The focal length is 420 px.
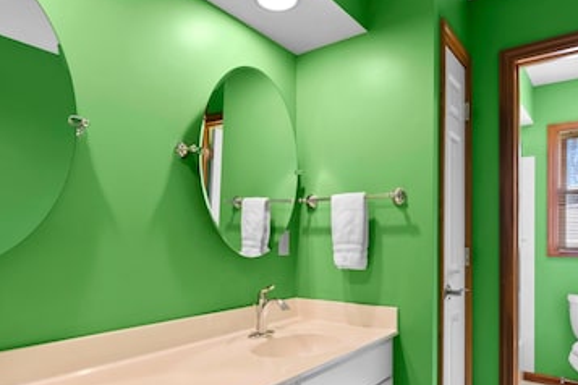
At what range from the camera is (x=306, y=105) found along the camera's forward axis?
6.94ft

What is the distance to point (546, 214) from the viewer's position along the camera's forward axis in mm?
3268

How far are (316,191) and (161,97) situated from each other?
0.85m

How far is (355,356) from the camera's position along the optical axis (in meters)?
1.45

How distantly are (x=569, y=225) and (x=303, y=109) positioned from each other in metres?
2.46

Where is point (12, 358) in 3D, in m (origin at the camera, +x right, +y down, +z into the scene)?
(-0.69, 0.42, 1.03)

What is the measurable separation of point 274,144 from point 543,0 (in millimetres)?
1479

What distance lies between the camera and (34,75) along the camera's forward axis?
116 cm

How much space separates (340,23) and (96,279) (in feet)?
4.71

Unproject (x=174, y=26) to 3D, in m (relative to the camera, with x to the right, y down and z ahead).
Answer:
(-0.41, -0.59, 1.57)

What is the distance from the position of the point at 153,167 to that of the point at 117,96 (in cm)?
24

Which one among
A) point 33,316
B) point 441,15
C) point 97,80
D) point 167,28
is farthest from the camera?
point 441,15

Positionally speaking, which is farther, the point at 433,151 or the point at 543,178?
the point at 543,178

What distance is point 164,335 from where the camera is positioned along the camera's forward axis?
4.55 ft

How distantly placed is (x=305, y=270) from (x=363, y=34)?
1135mm

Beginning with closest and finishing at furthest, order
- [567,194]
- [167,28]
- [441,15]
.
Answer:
[167,28], [441,15], [567,194]

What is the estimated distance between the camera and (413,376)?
1658 millimetres

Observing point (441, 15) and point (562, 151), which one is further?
point (562, 151)

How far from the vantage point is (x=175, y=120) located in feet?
5.03

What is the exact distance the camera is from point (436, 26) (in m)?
1.78

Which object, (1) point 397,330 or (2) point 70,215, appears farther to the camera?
(1) point 397,330

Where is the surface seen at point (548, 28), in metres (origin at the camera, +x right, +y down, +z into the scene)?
(1.25, -0.78, 2.06)

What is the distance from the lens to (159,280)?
4.63 feet
